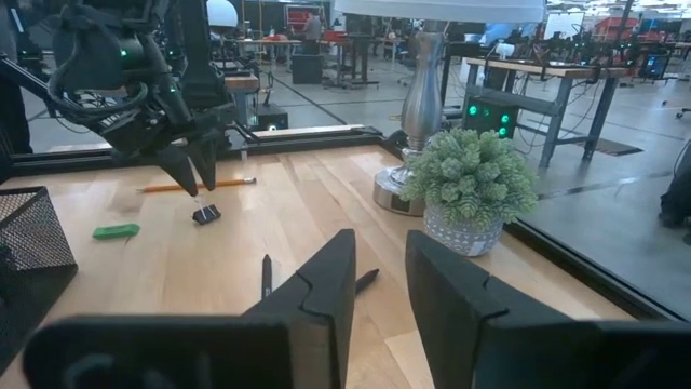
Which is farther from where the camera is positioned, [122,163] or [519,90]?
[519,90]

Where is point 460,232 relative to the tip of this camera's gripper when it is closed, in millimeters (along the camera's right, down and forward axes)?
(120, 25, 286)

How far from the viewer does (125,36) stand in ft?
1.194

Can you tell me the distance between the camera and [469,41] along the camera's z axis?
346.5cm

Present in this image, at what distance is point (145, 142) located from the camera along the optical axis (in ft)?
1.318

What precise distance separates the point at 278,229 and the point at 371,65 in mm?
4733

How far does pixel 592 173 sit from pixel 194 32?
3.509 meters

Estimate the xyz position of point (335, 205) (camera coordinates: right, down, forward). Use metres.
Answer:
(-0.015, 0.018, 0.552)

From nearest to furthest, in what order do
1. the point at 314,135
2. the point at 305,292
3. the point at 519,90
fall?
1. the point at 305,292
2. the point at 314,135
3. the point at 519,90

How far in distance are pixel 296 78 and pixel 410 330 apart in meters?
4.720

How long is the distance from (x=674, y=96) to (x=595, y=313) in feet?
19.757

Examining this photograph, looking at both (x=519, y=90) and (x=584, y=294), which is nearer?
(x=584, y=294)

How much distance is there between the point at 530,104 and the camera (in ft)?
10.006

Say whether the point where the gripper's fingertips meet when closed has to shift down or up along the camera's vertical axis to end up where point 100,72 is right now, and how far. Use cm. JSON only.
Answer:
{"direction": "up", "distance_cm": 14.2}

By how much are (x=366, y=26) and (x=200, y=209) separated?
472.5cm

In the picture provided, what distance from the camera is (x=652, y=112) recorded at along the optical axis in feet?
15.990

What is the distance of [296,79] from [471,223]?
4644 mm

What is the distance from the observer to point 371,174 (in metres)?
0.680

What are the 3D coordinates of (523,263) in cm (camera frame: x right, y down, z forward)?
(21.3, 8.2, 41.6)

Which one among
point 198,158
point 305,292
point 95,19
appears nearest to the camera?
point 305,292

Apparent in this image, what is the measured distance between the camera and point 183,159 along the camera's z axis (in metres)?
0.479

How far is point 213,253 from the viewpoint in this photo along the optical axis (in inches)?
16.63

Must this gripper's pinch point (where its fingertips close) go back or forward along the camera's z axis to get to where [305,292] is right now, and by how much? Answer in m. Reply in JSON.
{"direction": "back", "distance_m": 0.041}

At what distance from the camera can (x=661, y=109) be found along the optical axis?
15.827 feet

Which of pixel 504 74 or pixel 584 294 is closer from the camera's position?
pixel 584 294

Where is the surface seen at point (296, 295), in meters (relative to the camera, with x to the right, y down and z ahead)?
(-0.009, 0.019, 0.066)

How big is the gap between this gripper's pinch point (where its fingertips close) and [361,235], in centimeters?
36.3
